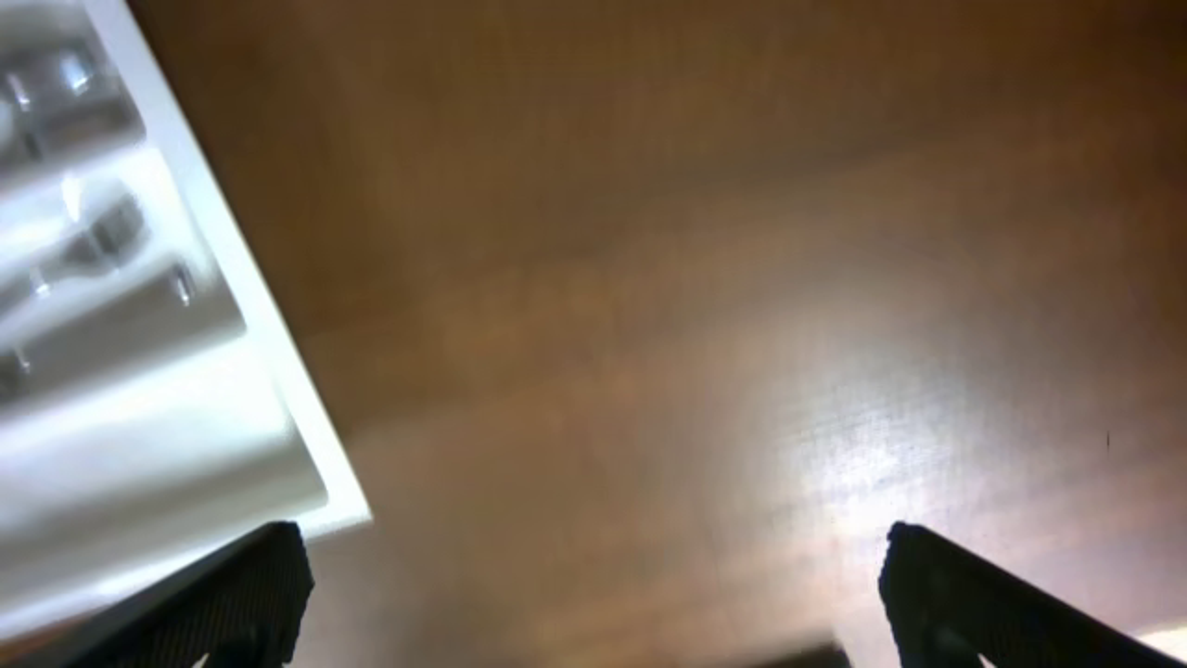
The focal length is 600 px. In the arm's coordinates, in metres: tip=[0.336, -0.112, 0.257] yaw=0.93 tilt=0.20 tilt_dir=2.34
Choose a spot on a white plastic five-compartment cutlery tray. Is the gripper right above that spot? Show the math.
White plastic five-compartment cutlery tray: at (171, 446)
Where the gripper would land: (575, 289)
Error right in the image ≈ -0.251 m
Error up in the image ≈ -0.100 m
Image right, in the arm's axes = (cos(yaw), sin(yaw)) = (cos(0.93), sin(0.93)) = (0.598, 0.802)
Image up, in the arm's axes = (-sin(yaw), cos(yaw)) = (-0.802, 0.598)
Move = error right · image right + error up · image up = -0.251 · (0.598, 0.802) + (-0.100) · (-0.802, 0.598) = (-0.070, -0.261) m
Goal = tip + move = (0.336, -0.112) + (-0.070, -0.261) = (0.266, -0.373) m
Distance to move = √((-0.070)² + (-0.261)²) = 0.270 m
Lined up (within 0.02 m)? 0.270 ≥ 0.02, so no
